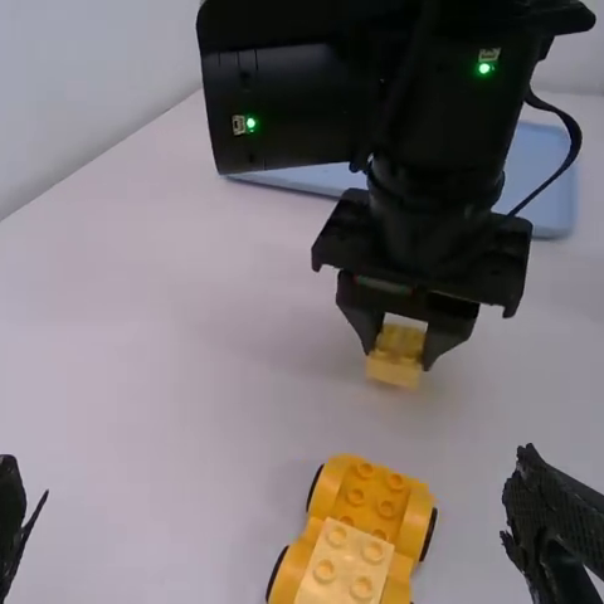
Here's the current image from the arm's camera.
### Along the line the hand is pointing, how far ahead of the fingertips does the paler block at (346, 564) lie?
0.067 m.

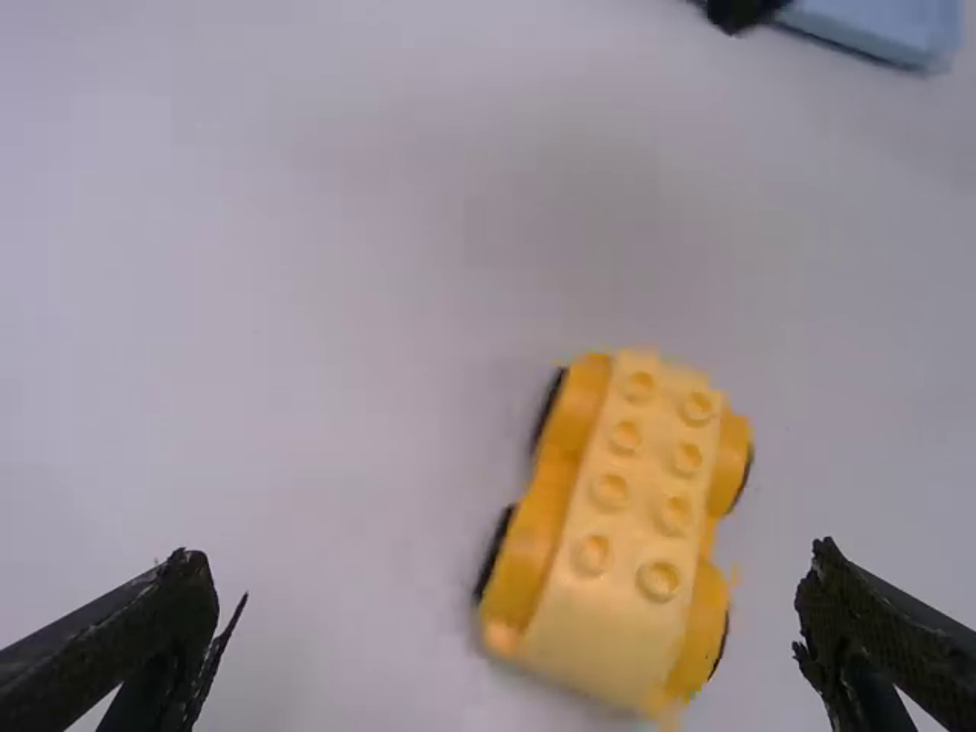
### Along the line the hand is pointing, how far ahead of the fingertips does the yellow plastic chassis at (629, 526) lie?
0.040 m.

